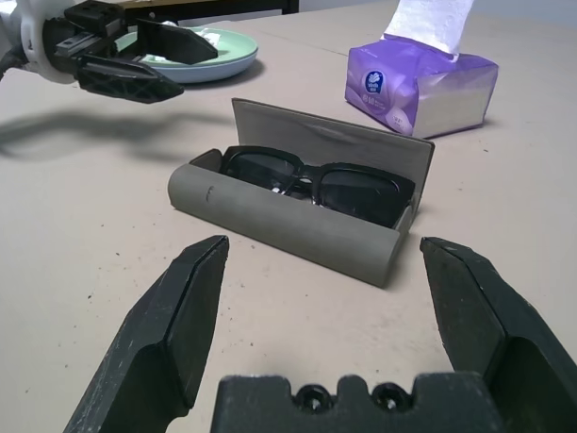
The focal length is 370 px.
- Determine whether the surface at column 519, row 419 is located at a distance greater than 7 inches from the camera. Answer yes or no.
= no
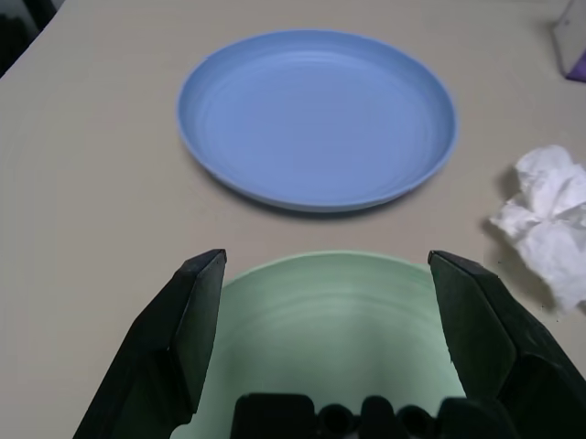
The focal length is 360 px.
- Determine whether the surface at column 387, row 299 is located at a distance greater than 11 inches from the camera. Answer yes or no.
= no
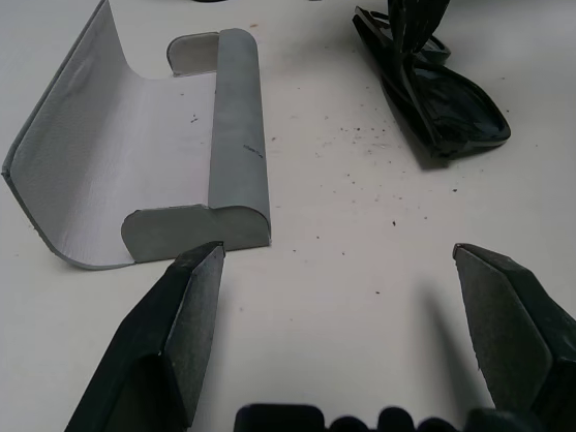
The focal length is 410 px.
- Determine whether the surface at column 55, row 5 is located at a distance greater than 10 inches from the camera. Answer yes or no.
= yes
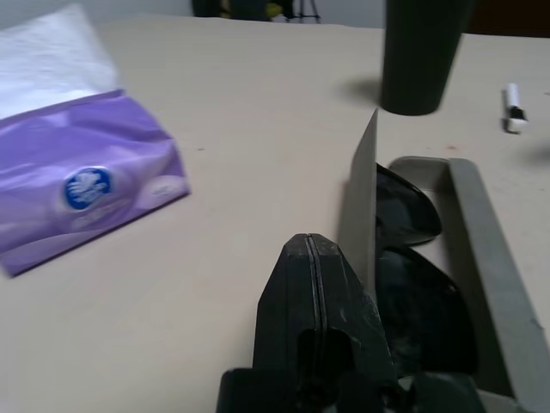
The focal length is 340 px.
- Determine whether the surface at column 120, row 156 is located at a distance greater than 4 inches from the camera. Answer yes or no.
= yes
